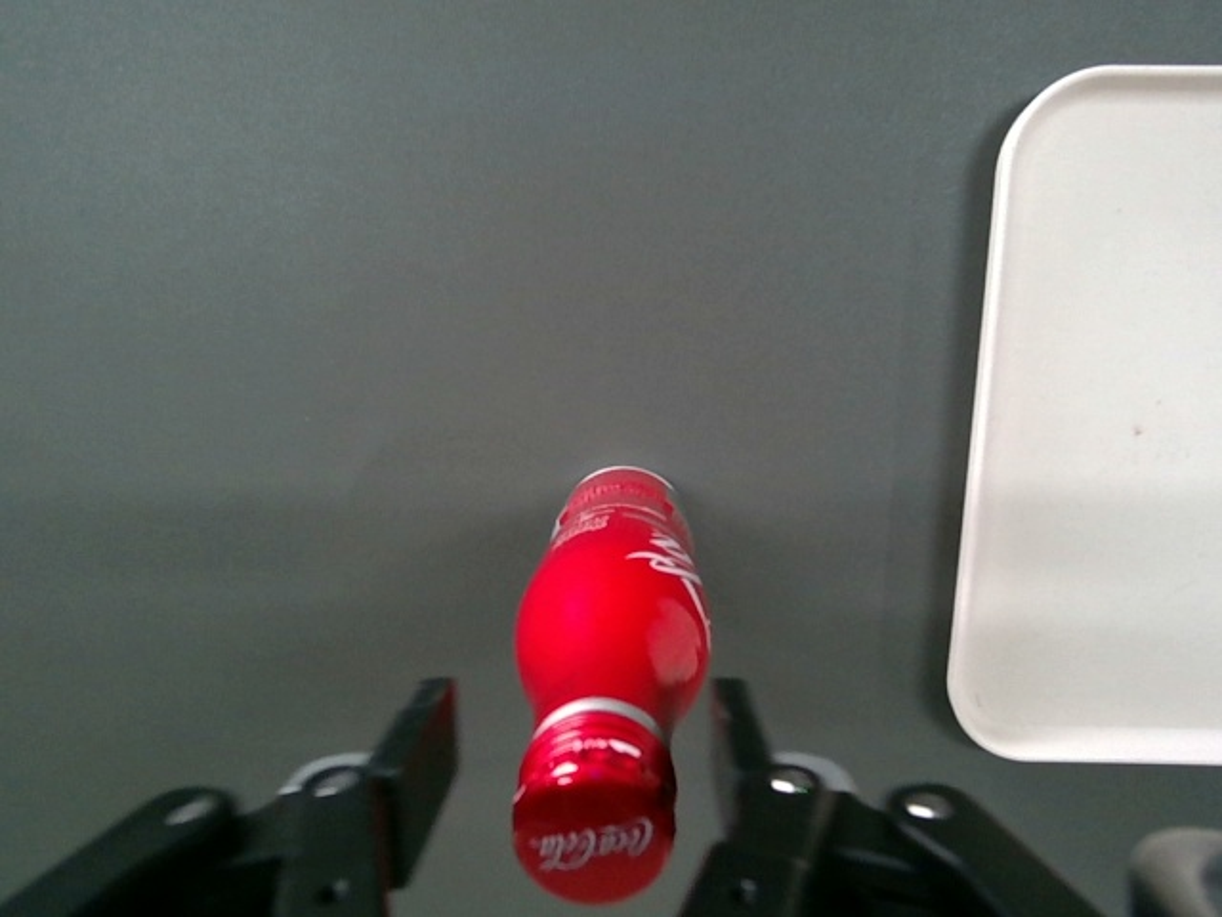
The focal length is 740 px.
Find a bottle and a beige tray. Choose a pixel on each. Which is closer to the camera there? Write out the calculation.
Bottle: at (611, 631), depth ≈ 15.4 cm
Beige tray: at (1108, 419), depth ≈ 28.2 cm
Compare the depths: 15.4 < 28.2
Closer to the camera: bottle
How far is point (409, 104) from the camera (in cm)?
26.3
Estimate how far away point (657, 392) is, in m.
0.281
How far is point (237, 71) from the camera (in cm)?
26.1
